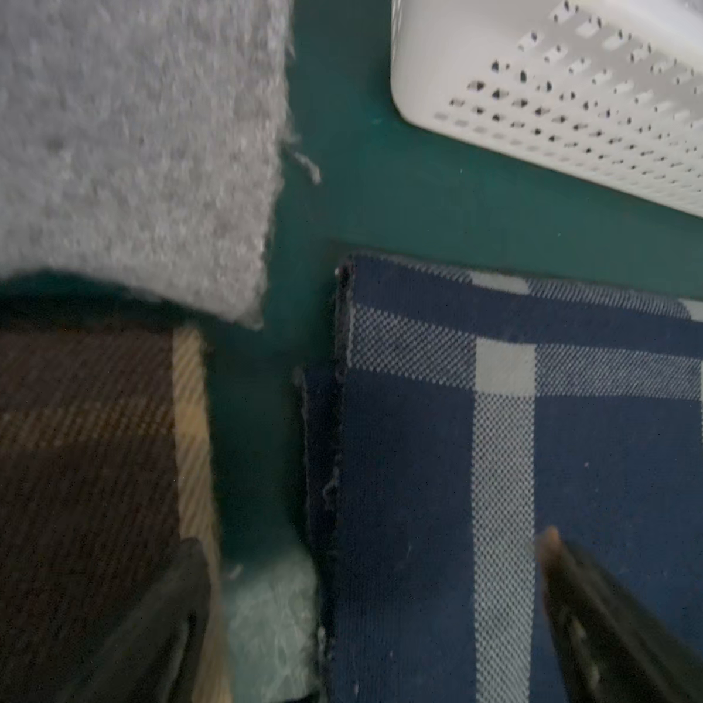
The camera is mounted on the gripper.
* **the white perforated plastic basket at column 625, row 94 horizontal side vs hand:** Right.
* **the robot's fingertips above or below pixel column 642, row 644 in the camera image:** Above.
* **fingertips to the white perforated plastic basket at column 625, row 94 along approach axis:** 9.8 centimetres.
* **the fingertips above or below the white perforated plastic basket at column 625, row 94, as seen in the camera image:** Below.
